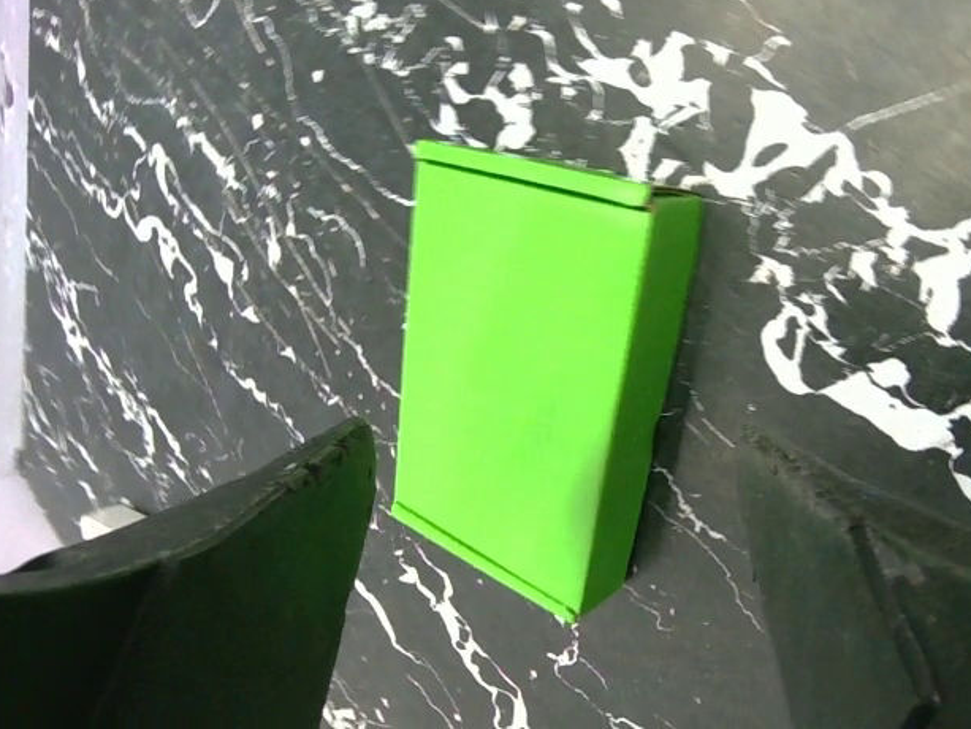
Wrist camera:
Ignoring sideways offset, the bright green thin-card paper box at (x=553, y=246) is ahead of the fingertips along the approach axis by 5.4 centimetres.
